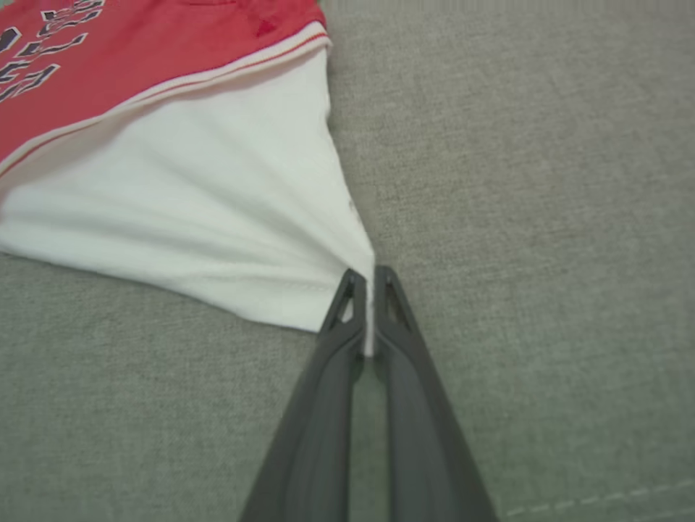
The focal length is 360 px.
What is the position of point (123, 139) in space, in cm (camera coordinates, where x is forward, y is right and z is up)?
(14.2, -8.7, 4.7)

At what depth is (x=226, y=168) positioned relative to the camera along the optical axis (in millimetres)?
130

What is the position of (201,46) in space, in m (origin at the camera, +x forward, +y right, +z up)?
(0.162, -0.065, 0.096)

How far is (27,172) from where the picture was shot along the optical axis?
143 millimetres

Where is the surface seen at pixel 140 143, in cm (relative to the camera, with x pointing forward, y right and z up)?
(14.1, -7.9, 4.5)

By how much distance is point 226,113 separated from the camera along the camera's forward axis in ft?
0.465

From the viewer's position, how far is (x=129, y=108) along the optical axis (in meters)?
0.146

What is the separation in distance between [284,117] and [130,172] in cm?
6.1

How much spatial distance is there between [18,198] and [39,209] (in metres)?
0.011

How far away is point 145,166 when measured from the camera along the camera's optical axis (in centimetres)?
13.7

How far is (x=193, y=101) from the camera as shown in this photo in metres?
0.145

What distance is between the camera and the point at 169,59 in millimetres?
159

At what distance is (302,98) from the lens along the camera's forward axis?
0.472ft

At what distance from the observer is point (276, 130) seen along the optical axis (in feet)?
0.444
